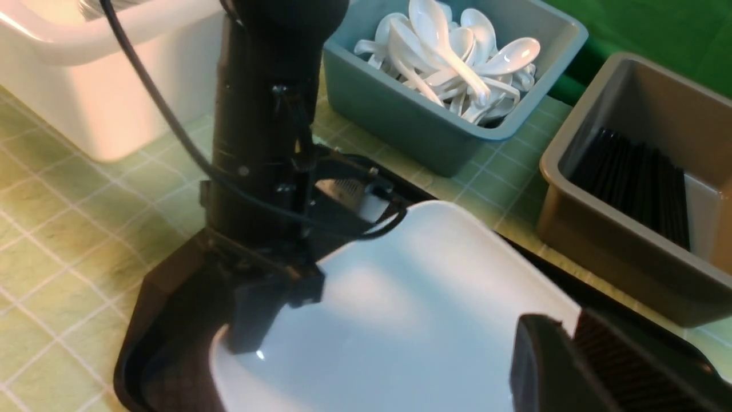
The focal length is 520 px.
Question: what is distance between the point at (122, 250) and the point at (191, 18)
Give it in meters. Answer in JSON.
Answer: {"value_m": 0.185}

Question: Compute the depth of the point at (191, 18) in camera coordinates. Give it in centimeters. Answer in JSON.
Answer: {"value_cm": 40.1}

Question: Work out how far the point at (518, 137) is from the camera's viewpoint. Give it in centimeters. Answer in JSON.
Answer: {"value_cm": 57.5}

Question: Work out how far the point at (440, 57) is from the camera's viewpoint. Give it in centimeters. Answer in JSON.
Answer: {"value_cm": 51.0}

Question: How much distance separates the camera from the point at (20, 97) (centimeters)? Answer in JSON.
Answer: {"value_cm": 45.6}

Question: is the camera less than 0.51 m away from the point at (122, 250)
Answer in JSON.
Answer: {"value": true}

